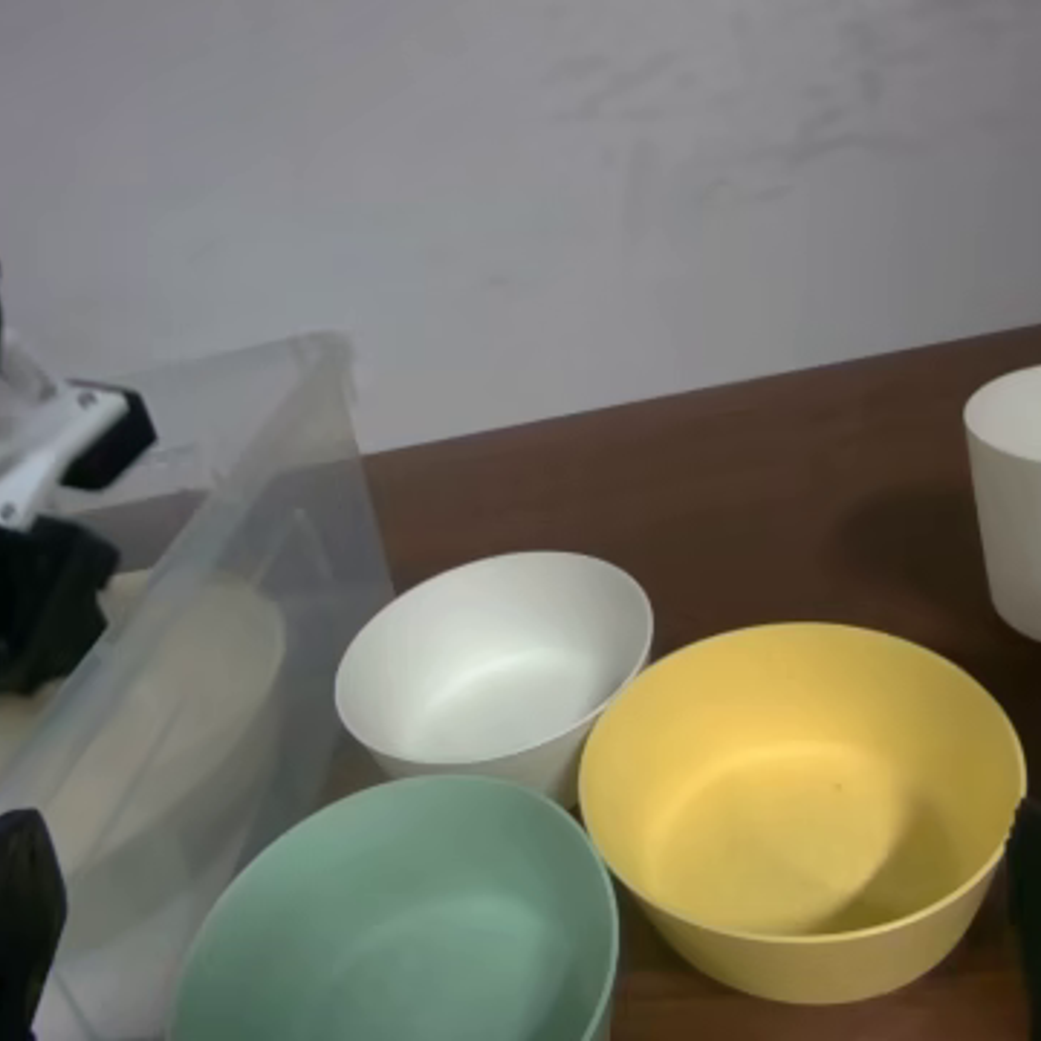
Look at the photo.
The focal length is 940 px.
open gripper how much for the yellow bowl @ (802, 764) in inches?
4.6 in

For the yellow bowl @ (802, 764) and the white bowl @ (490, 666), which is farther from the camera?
the white bowl

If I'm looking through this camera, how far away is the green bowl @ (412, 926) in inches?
11.6 in

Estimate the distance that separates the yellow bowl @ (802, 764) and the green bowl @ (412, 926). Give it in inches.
5.5 in

